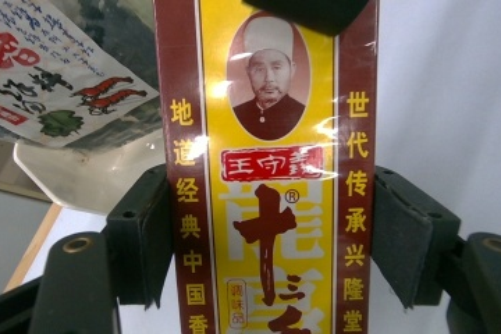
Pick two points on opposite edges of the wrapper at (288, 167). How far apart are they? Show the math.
True span: about 5.1 cm
Edges: (169, 167), (373, 167)
Span in pixels = 373 - 169 = 204 px
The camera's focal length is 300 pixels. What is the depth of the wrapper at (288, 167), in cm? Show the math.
Distance from the camera = focal length * true span / span in pixels = 300 * 5.1 / 204 = 7.5 cm
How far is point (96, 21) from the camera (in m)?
0.17
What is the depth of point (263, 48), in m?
0.07
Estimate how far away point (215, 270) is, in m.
0.08
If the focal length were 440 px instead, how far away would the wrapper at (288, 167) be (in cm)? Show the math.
Distance from the camera = focal length * true span / span in pixels = 440 * 5.1 / 204 = 11.0 cm
